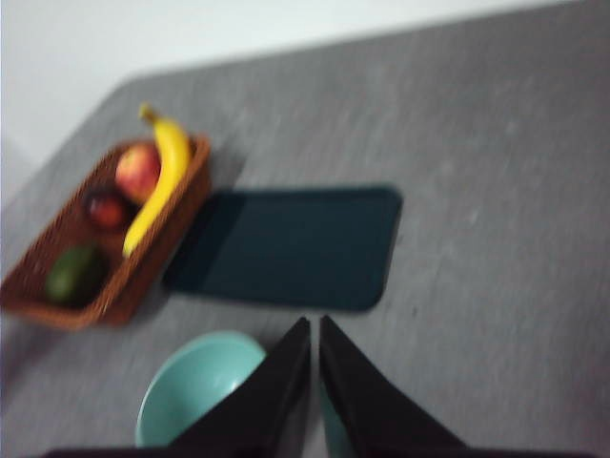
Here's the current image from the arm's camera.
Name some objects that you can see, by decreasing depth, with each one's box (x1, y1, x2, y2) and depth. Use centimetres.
red apple: [83, 187, 134, 231]; 56.6 cm
red apple: [115, 143, 161, 205]; 56.1 cm
yellow banana: [123, 104, 191, 257]; 54.8 cm
brown basket: [0, 135, 211, 329]; 53.1 cm
green avocado: [45, 243, 109, 307]; 50.4 cm
black tray: [164, 187, 402, 311]; 45.8 cm
teal green object: [135, 331, 266, 447]; 38.8 cm

